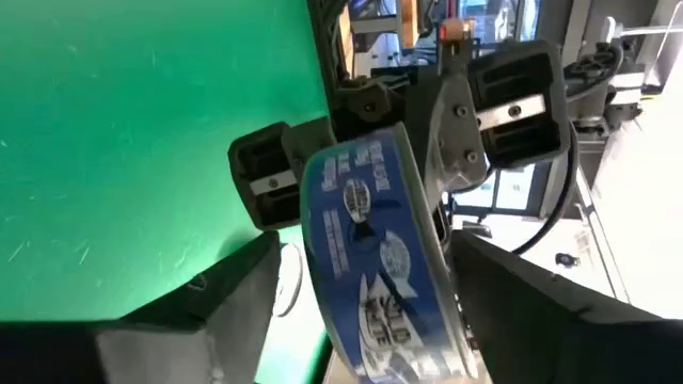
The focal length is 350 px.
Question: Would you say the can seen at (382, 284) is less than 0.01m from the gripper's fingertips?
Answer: no

